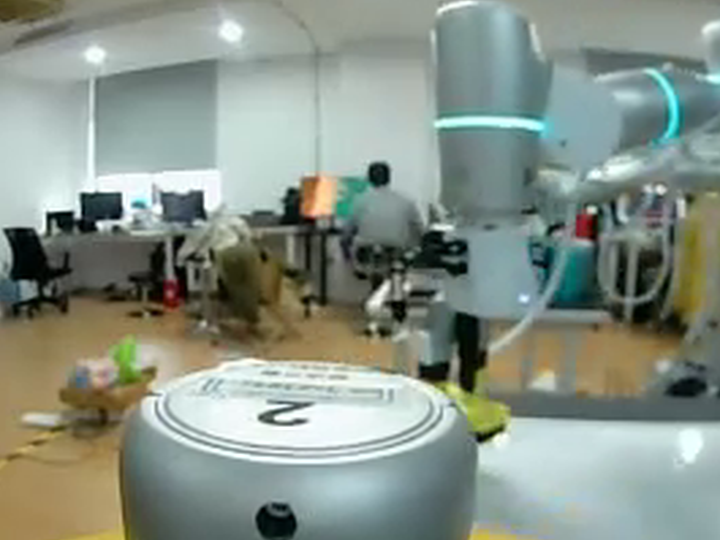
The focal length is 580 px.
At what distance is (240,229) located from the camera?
4381 millimetres

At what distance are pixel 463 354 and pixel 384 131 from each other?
4.596 metres

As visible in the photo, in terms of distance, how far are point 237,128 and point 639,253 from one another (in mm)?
3746

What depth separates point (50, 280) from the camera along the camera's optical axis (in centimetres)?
505.9

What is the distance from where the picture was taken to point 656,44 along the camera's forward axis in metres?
4.469

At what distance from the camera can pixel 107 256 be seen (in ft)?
18.218

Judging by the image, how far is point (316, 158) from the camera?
511.2 centimetres

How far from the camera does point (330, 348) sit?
3.885 metres

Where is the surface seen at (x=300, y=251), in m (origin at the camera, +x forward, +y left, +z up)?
(5.130, 0.532, 0.170)

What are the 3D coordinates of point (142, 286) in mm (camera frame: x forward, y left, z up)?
(5323, 2107, -152)

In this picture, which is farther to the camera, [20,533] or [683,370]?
[683,370]

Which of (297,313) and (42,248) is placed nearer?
(297,313)

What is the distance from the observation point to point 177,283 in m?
5.230

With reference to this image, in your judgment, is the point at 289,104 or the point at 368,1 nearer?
the point at 368,1

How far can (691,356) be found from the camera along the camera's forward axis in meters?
2.187

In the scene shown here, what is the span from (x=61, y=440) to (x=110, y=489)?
0.562m

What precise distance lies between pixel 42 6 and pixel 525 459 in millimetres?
4460

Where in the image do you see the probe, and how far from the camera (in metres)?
(297, 459), 0.064 metres
